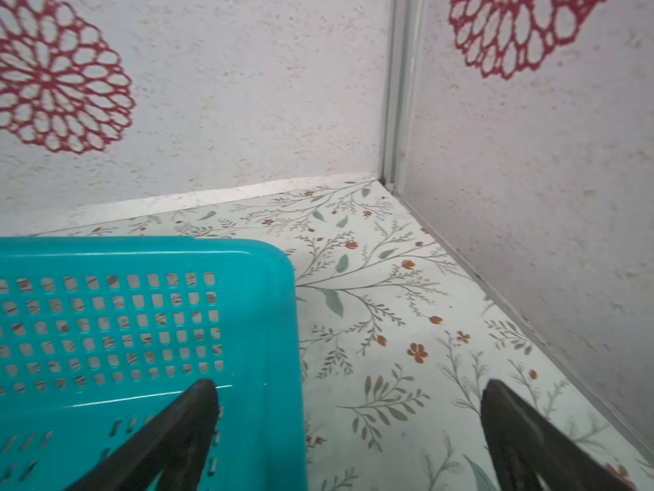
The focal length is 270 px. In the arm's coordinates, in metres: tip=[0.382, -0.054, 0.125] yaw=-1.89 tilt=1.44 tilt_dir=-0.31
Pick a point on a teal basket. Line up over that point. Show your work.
Teal basket: pixel (98, 323)
Spot straight below the gripper: below the picture
Error right in the picture ≈ -0.163 m
Error up in the picture ≈ 0.066 m
Picture right, in the arm's axes = (cos(yaw), sin(yaw)) = (cos(-1.89), sin(-1.89)) = (-0.314, -0.949)
Picture up, in the arm's axes = (-sin(yaw), cos(yaw)) = (0.949, -0.314)
Move = error right × picture right + error up × picture up = -0.163 × (-0.314, -0.949) + 0.066 × (0.949, -0.314) = (0.114, 0.134) m
Target = tip + move = (0.382, -0.054) + (0.114, 0.134) = (0.496, 0.080) m
Length of the move = √(0.114² + 0.134²) = 0.176 m
Already lined up (within 0.02 m)? 0.176 ≥ 0.02, so no
